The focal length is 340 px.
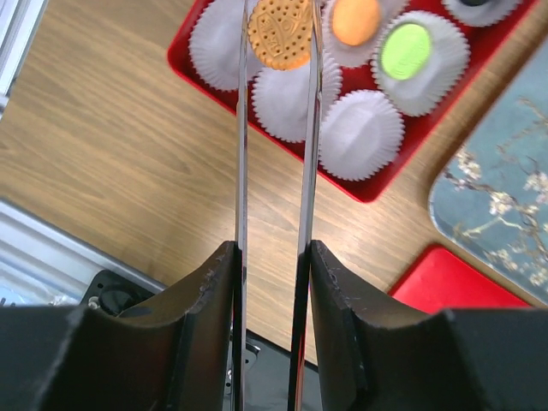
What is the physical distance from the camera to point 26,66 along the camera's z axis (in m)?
0.300

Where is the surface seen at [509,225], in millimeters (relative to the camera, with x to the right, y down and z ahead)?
(241, 18, 344)

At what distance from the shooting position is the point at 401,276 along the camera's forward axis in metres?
0.366

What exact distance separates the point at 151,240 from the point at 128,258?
34mm

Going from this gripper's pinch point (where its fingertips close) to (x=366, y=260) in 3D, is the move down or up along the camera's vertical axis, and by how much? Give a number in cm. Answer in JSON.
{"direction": "down", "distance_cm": 3.9}

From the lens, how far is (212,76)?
28.2 cm

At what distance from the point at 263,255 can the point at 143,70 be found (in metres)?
0.213

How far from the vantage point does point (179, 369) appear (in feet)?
0.202

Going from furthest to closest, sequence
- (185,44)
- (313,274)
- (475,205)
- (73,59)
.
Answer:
(475,205)
(73,59)
(185,44)
(313,274)

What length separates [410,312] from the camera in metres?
0.071

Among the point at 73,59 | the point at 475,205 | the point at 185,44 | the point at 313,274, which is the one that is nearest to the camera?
the point at 313,274

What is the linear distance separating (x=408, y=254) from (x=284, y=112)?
0.658 feet

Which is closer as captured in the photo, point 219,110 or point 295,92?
point 295,92

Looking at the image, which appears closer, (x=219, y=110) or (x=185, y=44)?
(x=185, y=44)

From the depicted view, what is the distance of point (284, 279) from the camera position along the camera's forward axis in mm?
365

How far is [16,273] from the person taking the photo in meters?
0.358

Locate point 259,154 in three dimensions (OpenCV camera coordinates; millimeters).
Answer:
(-17, -52, 325)

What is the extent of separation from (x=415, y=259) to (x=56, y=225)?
0.381 meters

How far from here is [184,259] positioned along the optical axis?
0.357 m

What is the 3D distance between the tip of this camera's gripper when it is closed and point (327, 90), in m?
0.188

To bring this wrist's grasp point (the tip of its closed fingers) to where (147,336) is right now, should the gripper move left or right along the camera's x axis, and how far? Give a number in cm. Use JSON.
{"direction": "left", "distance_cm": 1.6}

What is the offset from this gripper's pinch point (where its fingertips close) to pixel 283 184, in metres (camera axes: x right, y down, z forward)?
(0.009, -0.041, 0.185)

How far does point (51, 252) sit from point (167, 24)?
259mm

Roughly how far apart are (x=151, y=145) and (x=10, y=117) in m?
0.134

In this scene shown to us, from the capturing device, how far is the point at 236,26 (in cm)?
28.3

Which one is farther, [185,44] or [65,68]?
[65,68]

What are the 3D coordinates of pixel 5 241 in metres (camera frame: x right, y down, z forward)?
(-0.284, 0.035, 0.347)
